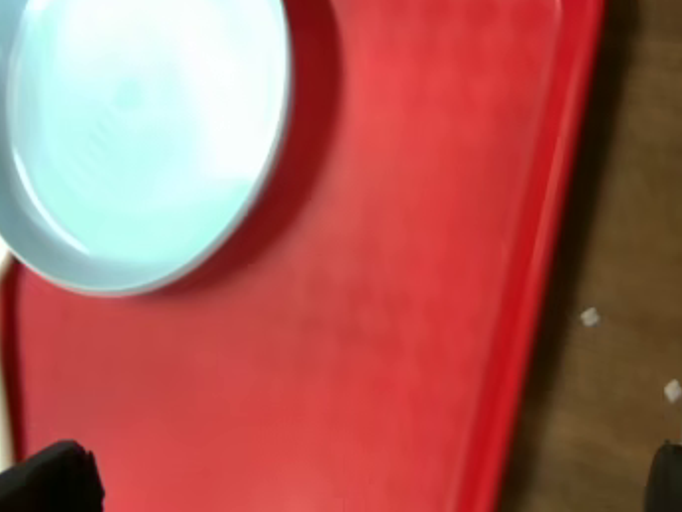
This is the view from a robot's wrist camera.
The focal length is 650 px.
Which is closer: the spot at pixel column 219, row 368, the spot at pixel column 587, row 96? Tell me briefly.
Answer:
the spot at pixel column 587, row 96
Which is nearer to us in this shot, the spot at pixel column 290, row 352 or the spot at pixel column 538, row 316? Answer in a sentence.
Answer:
That's the spot at pixel column 538, row 316.
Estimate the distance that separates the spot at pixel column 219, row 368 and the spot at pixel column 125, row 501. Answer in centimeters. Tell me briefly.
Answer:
Roughly 8.6cm.
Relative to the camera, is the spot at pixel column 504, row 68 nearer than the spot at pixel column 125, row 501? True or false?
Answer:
True.
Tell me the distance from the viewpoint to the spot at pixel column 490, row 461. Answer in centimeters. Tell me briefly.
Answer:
Estimated at 22.7cm.
